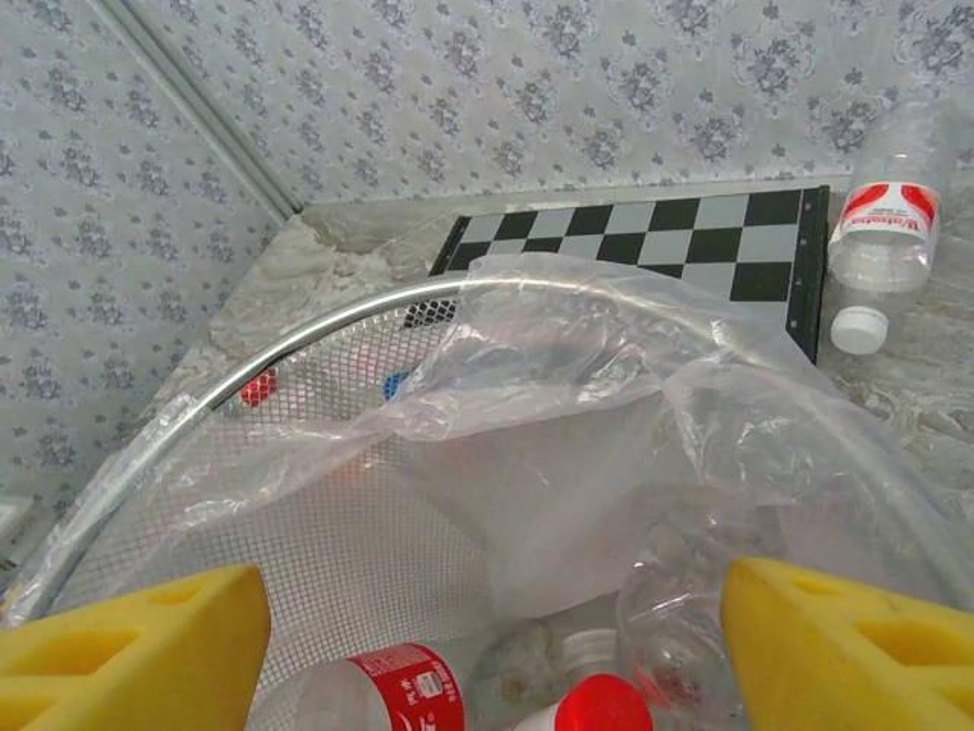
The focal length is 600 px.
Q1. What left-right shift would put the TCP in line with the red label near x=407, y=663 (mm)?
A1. left 39 mm

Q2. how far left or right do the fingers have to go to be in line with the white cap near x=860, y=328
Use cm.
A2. right 24.2 cm

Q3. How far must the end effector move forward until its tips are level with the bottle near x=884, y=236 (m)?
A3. 0.328 m

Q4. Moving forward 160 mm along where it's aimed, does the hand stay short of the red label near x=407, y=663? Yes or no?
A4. no

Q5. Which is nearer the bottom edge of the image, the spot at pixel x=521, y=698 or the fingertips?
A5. the spot at pixel x=521, y=698

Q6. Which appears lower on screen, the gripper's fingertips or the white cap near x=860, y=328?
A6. the gripper's fingertips

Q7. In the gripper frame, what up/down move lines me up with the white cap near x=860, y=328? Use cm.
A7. down 6.9 cm

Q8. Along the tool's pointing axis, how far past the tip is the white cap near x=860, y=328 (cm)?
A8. 28.8 cm

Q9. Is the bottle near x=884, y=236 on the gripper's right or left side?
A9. right

